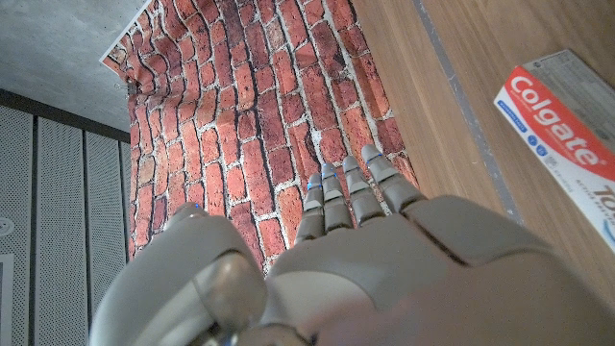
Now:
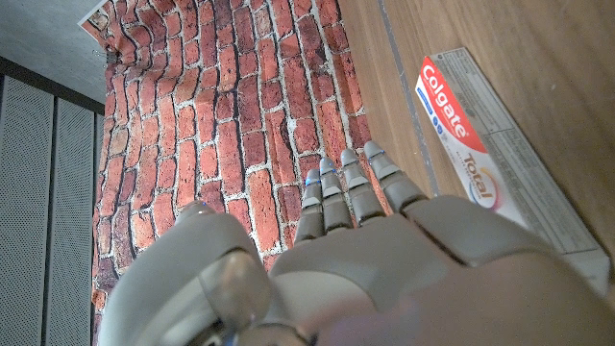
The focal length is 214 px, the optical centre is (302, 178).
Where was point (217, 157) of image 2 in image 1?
[244, 177]
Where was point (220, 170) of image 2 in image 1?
[248, 191]
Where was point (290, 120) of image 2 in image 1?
[315, 132]
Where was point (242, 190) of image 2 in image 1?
[273, 210]
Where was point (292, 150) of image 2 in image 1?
[320, 163]
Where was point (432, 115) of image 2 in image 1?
[527, 133]
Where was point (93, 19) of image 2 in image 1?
[113, 54]
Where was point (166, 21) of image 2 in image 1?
[180, 47]
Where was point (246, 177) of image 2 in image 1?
[275, 195]
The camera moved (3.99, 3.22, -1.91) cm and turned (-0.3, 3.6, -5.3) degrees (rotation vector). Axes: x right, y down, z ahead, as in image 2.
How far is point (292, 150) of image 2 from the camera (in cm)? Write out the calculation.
Same point in image 1: (320, 163)
Lens distortion: small
Corrected for the turn = (320, 163) rotated by (0.3, -3.6, 5.3) degrees = (308, 163)
Shift in x = 308 - 292 = 16 px
Pixels from centre = 308 - 302 = 6 px
Depth = (focal length · move right - pixels from centre · move ahead) / shift = (214 · 3.99 - 6 · (-1.91)) / 16 = (853.86 - (-11.46)) / 16 = 865.32 / 16 = 54.1 cm
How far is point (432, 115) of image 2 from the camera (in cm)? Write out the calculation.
Same point in image 1: (527, 133)
Lens distortion: small
Corrected for the turn = (527, 133) rotated by (0.3, -3.6, 5.3) degrees = (504, 154)
Shift in x = 504 - 432 = 72 px
Pixels from centre = 504 - 302 = 202 px
Depth = (focal length · move right - pixels from centre · move ahead) / shift = (214 · 3.99 - 202 · (-1.91)) / 72 = (853.86 - (-385.82)) / 72 = 1239.68 / 72 = 17.2 cm
